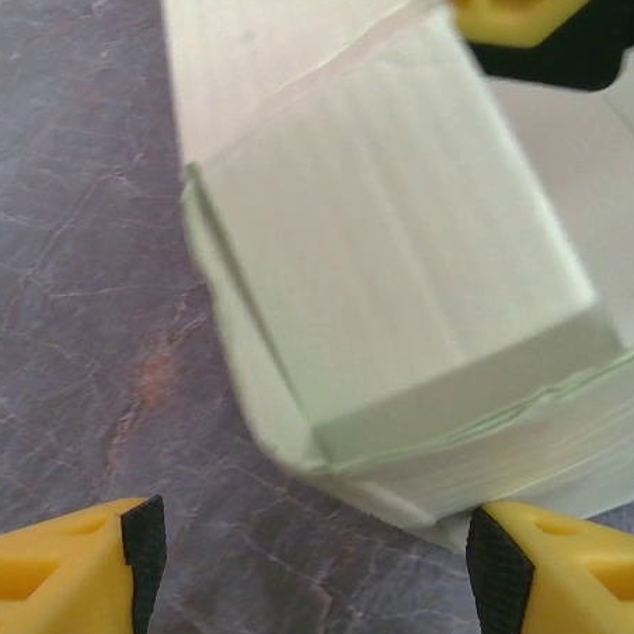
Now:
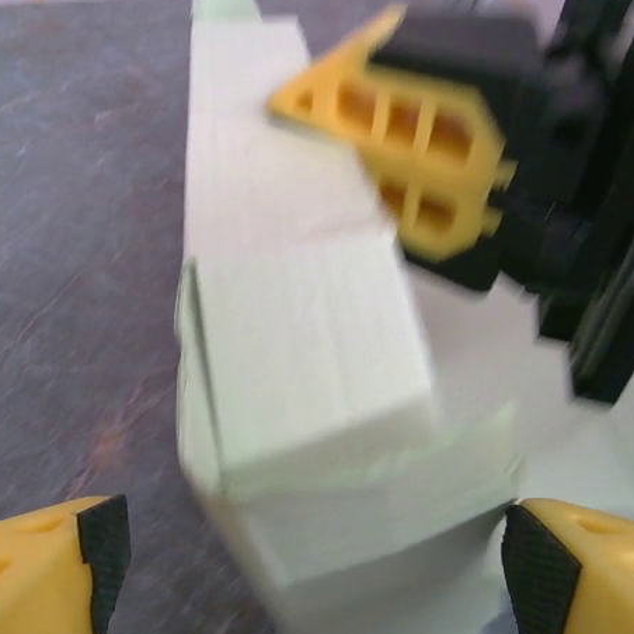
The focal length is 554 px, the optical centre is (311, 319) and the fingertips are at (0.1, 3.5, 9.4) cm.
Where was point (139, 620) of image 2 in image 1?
[219, 573]
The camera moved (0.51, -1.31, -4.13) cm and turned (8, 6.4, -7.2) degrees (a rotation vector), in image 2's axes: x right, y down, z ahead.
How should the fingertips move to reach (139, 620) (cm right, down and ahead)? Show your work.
In image 1: (219, 573)
Lens distortion: small
Without the rotation = (219, 573) rotated by (-8, -6.4, 7.2) degrees = (104, 664)
Disparity in y = 664 - 620 = 44 px
Pixels from centre = 664 - 319 = 345 px
Depth = (focal length · move down - pixels from centre · move ahead) / disparity = (554 · (-1.31) - 345 · (-4.13)) / 44 = (-725.74 - (-1424.85)) / 44 = 699.11 / 44 = 15.9 cm
Right of the camera ≈ -5.0 cm
Down from the camera ≈ 8.8 cm
From the fingertips = (right, down, depth) - fingertips = (-5.0, 8.8, 15.9) - (0.1, 3.5, 9.4) = (-5.1, 5.3, 6.5) cm
Between the fingers? no
